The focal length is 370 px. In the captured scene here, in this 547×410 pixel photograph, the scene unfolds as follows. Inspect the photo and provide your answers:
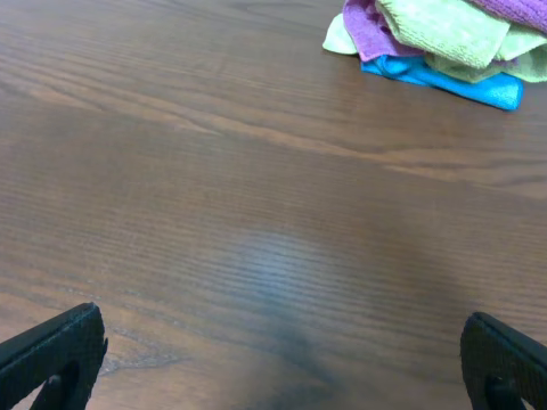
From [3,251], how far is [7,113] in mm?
140

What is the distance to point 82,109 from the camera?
0.320 m

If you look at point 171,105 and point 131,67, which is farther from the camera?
point 131,67

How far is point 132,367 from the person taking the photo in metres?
0.199

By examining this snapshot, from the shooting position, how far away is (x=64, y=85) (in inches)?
13.29

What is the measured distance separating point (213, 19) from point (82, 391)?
0.437 meters

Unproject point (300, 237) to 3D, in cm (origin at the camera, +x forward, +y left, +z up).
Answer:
(25.9, -1.9, -2.3)

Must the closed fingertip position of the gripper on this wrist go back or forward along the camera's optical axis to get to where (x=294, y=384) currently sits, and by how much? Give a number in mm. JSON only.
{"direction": "forward", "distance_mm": 105}

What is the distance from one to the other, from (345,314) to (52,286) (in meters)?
0.177

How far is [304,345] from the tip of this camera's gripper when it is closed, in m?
0.129

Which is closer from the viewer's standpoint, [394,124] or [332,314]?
[332,314]

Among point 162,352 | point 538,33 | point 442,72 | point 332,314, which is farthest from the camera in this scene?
point 442,72

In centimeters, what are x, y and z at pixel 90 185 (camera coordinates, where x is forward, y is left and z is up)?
(27.1, 13.3, 1.5)

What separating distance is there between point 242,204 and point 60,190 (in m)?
0.130

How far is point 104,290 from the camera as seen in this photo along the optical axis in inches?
8.80

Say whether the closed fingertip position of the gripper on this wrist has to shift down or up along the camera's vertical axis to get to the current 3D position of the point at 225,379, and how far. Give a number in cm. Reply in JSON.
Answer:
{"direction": "down", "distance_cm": 6.0}

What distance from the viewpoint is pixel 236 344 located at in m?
0.211

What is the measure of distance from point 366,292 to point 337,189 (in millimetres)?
86

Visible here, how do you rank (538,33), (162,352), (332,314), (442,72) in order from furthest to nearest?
(442,72) > (538,33) > (332,314) > (162,352)

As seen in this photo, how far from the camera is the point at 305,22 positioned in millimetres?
452

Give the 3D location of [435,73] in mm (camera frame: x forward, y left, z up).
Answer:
(375, -168, 136)

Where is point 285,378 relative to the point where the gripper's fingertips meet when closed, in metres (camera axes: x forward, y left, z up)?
(0.107, -0.005, -0.060)

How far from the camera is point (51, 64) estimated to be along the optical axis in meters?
0.356

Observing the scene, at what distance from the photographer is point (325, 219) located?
0.887 feet

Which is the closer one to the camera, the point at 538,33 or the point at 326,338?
the point at 326,338

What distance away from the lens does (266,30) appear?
43.1 cm

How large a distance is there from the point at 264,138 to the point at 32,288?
19.8 centimetres
